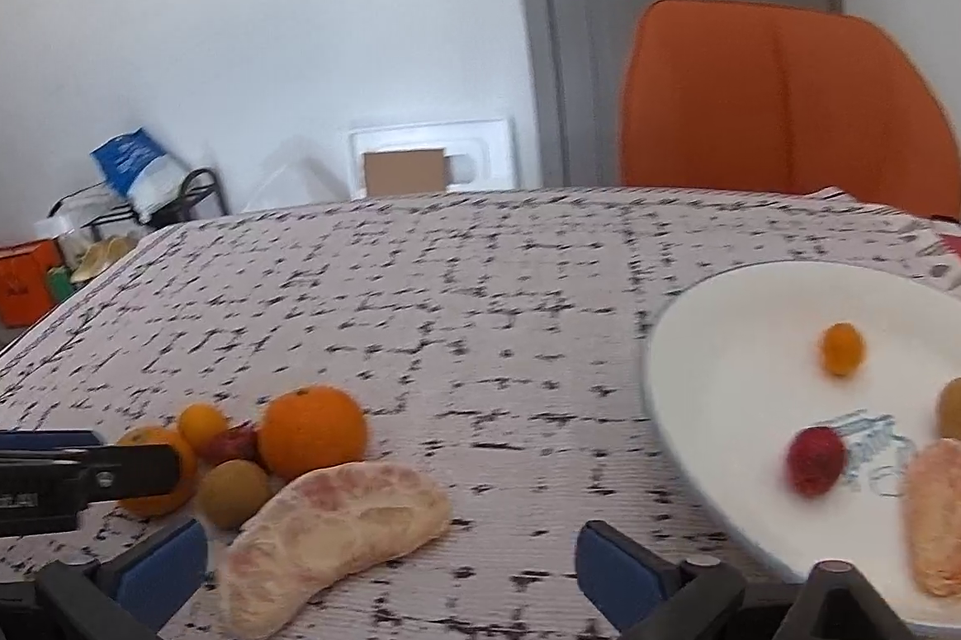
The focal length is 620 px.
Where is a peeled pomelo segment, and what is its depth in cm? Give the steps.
Position in the image: (347, 519)
Edges: (220, 594), (423, 474)
Apparent size = √((423 − 220)² + (594 − 474)²) = 236 px
Actual size ≈ 8.2 cm
Distance from the camera = focal length × actual size / apparent size = 620 × 8.2 / 236 = 21.5 cm
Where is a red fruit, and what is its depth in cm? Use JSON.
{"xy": [815, 463], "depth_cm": 17.3}
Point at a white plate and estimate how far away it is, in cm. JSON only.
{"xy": [732, 370], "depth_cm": 23.1}
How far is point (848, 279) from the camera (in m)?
0.236
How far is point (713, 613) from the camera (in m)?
0.070
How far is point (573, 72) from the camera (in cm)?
143.0
